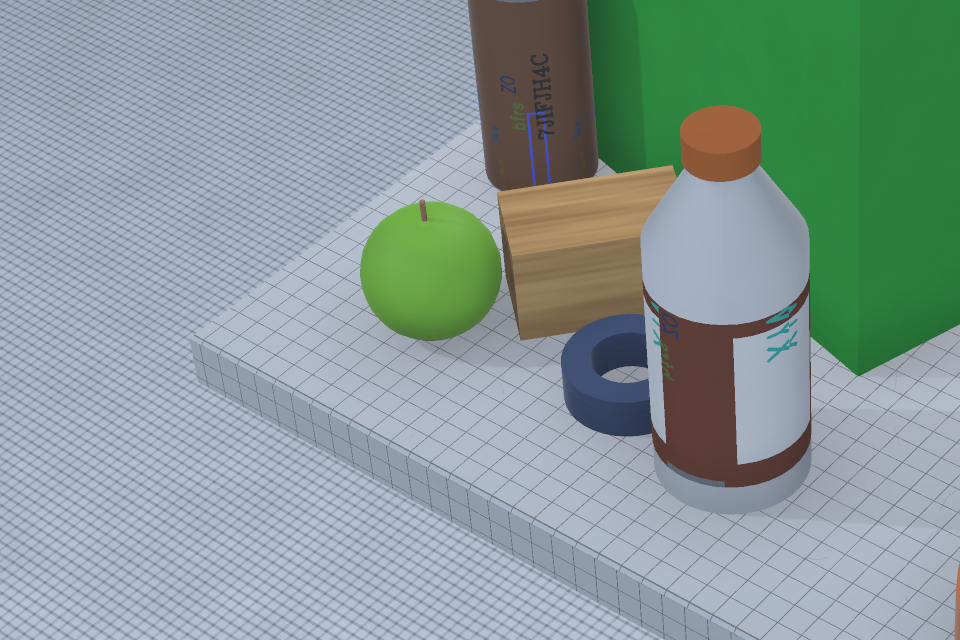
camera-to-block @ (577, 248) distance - 113.9 cm.
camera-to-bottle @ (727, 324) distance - 101.1 cm.
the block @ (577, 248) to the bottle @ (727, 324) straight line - 14.3 cm.
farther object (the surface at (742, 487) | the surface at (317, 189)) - The surface at (317, 189).
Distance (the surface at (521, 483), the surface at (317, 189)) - 133.2 cm.
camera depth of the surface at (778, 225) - 100.4 cm.
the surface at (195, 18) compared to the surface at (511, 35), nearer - The surface at (511, 35).
